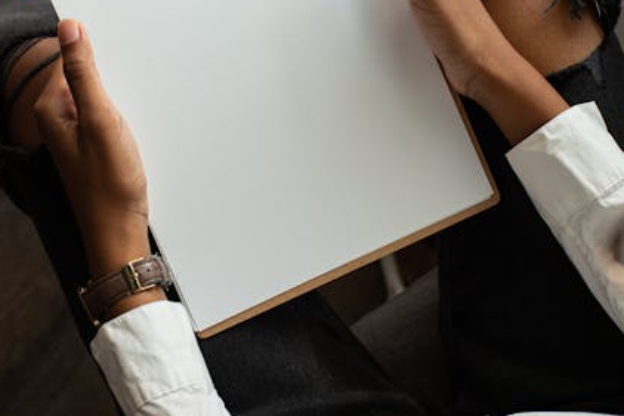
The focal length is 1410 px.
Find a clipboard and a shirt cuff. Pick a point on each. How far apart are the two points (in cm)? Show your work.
Clipboard: pixel (255, 45), depth ~ 98.1 cm
Shirt cuff: pixel (150, 354), depth ~ 92.2 cm
Difference across the image ~ 21.5 cm
Depth difference = 98.1 - 92.2 = 5.9 cm
Total distance = sqrt(difference across the image**2 + depth difference**2) = sqrt(21.5**2 + 5.9**2) = 22.3 cm
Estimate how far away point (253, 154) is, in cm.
97.8
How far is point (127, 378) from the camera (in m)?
0.919
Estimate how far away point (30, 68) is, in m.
1.080
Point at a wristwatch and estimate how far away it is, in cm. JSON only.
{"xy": [123, 284], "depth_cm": 94.9}
